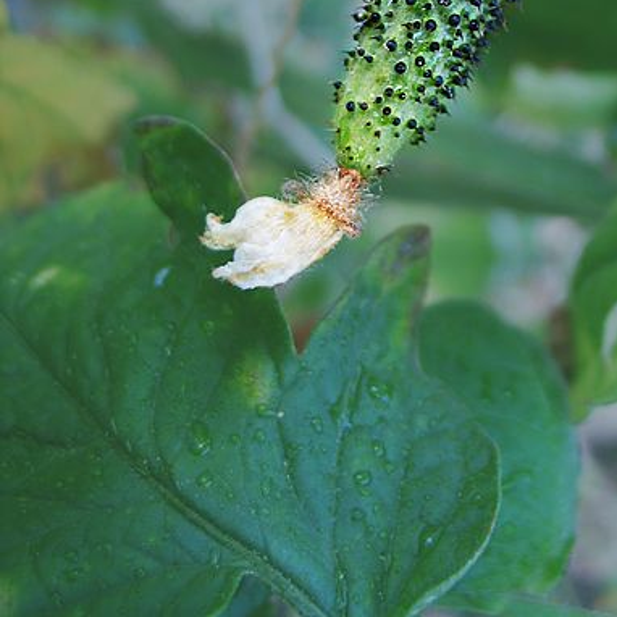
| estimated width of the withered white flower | 1.0 cm |
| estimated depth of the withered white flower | 23.8 cm |
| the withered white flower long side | 2.1 cm |
